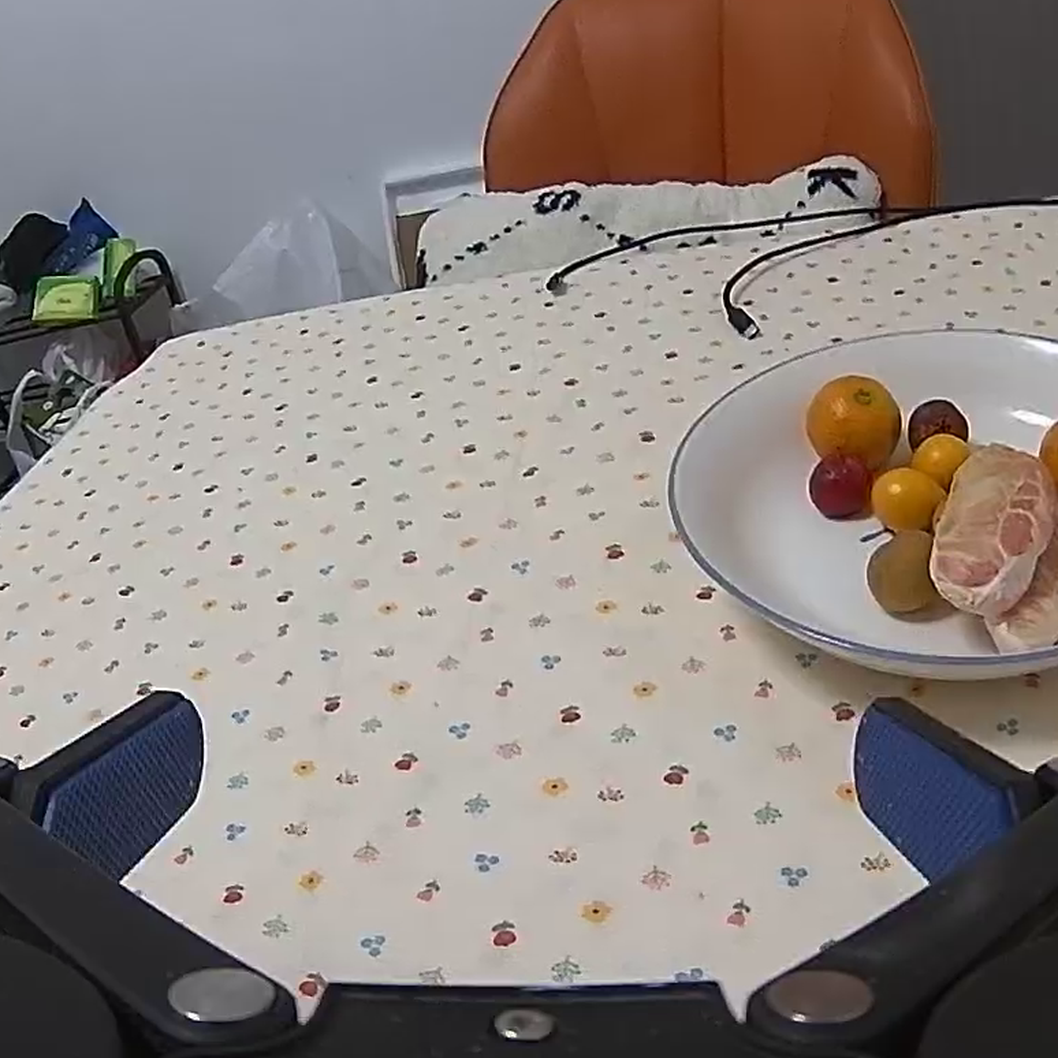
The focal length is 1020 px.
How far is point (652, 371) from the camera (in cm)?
53.4
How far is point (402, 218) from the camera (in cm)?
188.8
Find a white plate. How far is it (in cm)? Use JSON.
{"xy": [749, 498], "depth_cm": 38.8}
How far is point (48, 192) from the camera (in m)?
2.020
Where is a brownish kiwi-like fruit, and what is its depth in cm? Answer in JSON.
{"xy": [901, 576], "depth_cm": 31.7}
